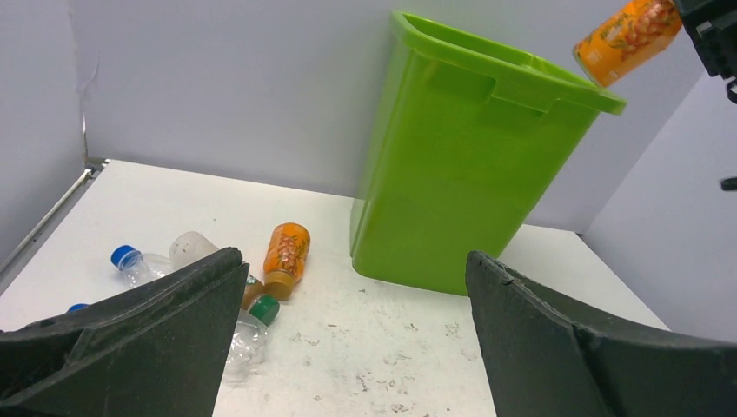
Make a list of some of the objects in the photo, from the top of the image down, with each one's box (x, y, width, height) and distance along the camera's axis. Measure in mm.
1. green plastic bin: [351, 11, 275, 284]; 478 mm
2. clear plastic bottle: [110, 245, 63, 43]; 462 mm
3. clear plastic bottle: [223, 310, 45, 72]; 414 mm

